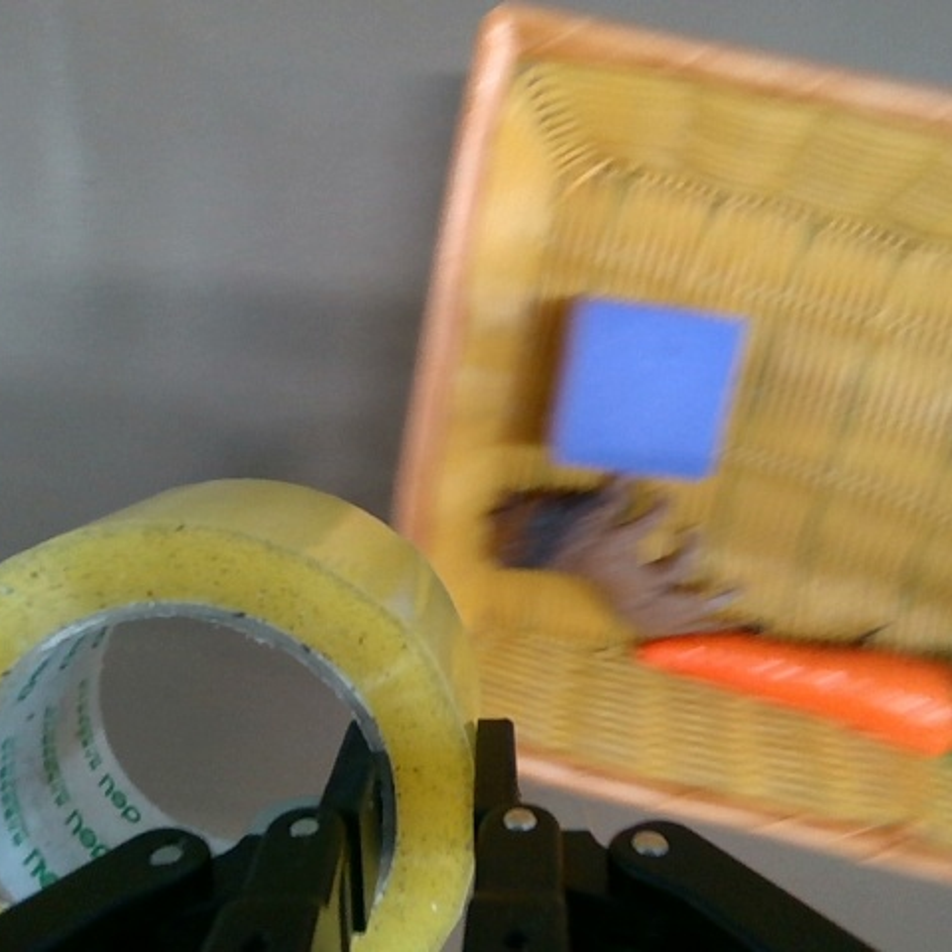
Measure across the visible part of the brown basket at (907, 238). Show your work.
Physical size ≈ 28.5 cm
Edges: (726, 820), (874, 79)
Size in pixels = √((874 - 726)² + (820 - 79)²) = 756 px
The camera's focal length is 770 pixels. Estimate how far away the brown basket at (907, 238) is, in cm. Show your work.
Depth = focal length × physical size / size in pixels = 770 × 28.5 / 756 = 29.0 cm
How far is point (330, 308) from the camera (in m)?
0.346
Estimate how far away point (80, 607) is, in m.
0.129
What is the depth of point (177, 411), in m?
0.363
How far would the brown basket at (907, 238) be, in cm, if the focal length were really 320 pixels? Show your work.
Depth = focal length × physical size / size in pixels = 320 × 28.5 / 756 = 12.1 cm
